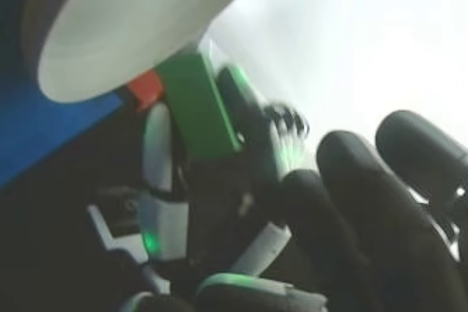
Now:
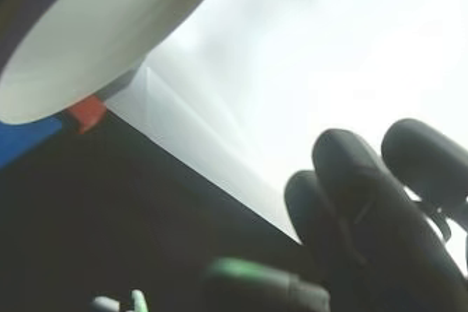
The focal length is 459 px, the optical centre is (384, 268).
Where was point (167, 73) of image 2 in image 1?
[230, 46]
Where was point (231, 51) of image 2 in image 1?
[297, 22]
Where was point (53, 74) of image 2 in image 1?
[106, 48]
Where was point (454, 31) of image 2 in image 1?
out of view
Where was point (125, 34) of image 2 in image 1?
[184, 2]
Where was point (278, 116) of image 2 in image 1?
[343, 95]
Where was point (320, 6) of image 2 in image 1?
out of view
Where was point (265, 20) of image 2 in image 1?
out of view
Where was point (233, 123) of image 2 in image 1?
[296, 102]
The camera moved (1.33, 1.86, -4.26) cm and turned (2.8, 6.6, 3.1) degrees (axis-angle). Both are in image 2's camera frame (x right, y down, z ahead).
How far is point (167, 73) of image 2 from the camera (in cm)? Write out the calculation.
Same point in image 1: (230, 46)
Lens distortion: small
Without the rotation = (230, 46) rotated by (-2.8, -6.6, -3.1) degrees = (161, 73)
Parallax in x = 161 - 167 = -6 px, too small to triangulate
Depth ~ 51.5 cm
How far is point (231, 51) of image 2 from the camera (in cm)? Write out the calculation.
Same point in image 1: (297, 22)
Lens distortion: small
Without the rotation = (297, 22) rotated by (-2.8, -6.6, -3.1) degrees = (231, 50)
Parallax in y = 50 - 51 = -1 px, too small to triangulate
Depth ~ 48.6 cm
